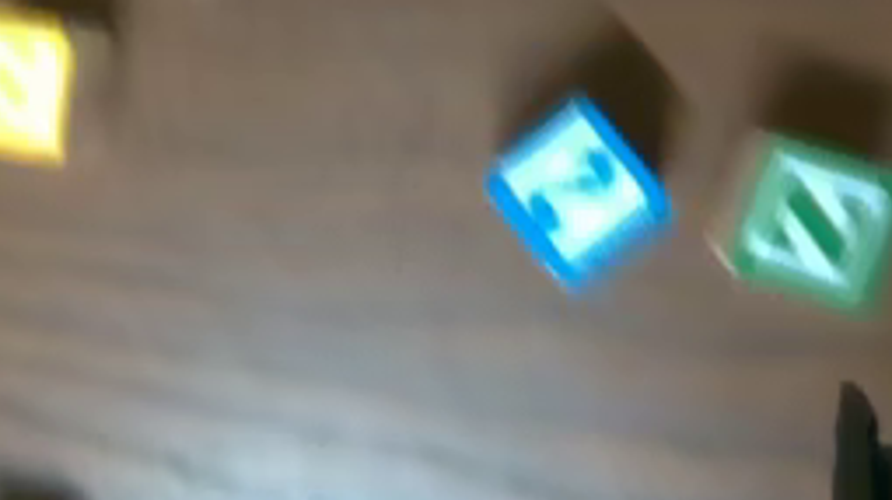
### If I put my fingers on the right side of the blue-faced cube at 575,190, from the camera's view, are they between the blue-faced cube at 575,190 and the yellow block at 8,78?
No

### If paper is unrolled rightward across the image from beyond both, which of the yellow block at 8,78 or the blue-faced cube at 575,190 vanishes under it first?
The yellow block

